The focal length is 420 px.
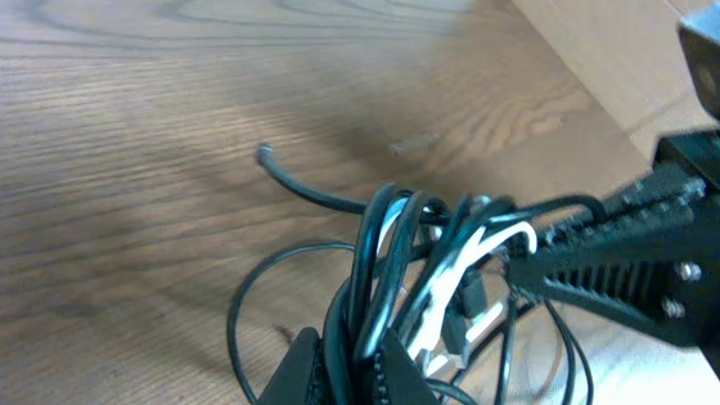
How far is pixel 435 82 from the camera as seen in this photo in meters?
0.542

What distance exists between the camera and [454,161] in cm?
47.7

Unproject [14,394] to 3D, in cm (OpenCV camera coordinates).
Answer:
(-17.5, 9.7, 20.4)

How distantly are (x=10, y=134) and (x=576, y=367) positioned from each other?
0.504m

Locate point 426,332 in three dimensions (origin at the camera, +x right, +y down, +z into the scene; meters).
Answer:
(0.018, 0.035, 0.113)

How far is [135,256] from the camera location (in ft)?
0.869

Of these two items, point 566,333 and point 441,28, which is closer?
point 566,333

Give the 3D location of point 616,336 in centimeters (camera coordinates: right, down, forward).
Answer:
(28.0, 14.6, 45.9)

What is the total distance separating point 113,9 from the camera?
35.5cm

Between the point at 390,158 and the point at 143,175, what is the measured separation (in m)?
0.230

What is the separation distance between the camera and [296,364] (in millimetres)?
73

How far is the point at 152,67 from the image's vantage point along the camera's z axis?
0.344 meters

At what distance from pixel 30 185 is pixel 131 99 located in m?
0.100

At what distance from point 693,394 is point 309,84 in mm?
544

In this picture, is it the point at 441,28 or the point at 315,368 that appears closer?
the point at 315,368

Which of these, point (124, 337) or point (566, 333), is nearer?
point (124, 337)

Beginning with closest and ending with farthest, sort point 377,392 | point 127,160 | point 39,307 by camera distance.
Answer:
point 377,392 → point 39,307 → point 127,160

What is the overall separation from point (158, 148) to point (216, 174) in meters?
0.046

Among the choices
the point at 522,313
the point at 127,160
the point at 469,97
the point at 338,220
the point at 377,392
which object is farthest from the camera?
the point at 469,97

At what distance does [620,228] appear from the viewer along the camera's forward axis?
16.6cm

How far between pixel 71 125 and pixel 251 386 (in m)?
0.219

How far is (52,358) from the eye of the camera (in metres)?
0.219

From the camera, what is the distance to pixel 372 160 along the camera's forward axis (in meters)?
0.415
